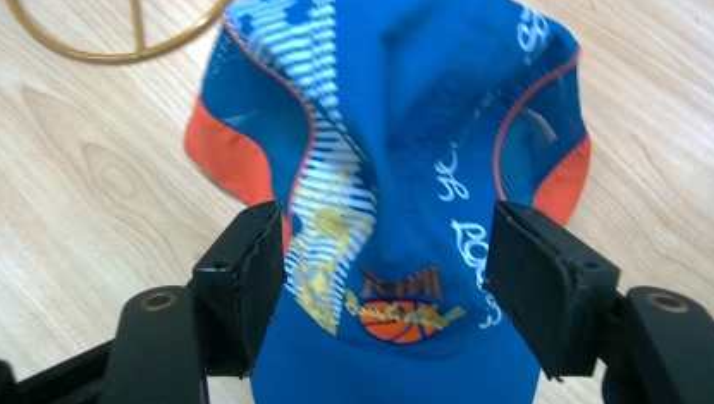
Input: Checking: how far is the spot at x=229, y=355 from my camera right now, in inches? Roughly is fine. Answer in a sentence.
Output: It's roughly 3 inches from the lens.
Input: Which one is closer up, the spot at x=640, y=306 or the spot at x=647, y=202? Tell me briefly.
Output: The spot at x=640, y=306, by the look of it.
Input: What's the depth of the spot at x=630, y=186 in this frame, in inches? Roughly is fine. Tell me briefly.
Output: Roughly 8 inches.
Input: Which is the far one, the spot at x=265, y=310 or the spot at x=102, y=227? Answer in a sentence.
Output: The spot at x=102, y=227 is the farther one.
Input: How far is the spot at x=518, y=279 from where the picture was taken, in inches? Roughly is fine. Answer in a sentence.
Output: I'd estimate 3 inches.
Input: Checking: how far is the spot at x=640, y=306 from the spot at x=518, y=279, in inches? Roughly is fine. Tell me briefly.
Output: Just about 1 inch.
